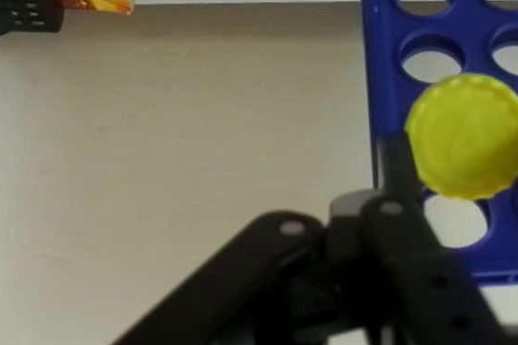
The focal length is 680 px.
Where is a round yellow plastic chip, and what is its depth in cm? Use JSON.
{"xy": [468, 127], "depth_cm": 17.2}
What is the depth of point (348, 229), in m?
0.128
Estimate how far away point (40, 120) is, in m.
0.462
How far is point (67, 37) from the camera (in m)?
0.501
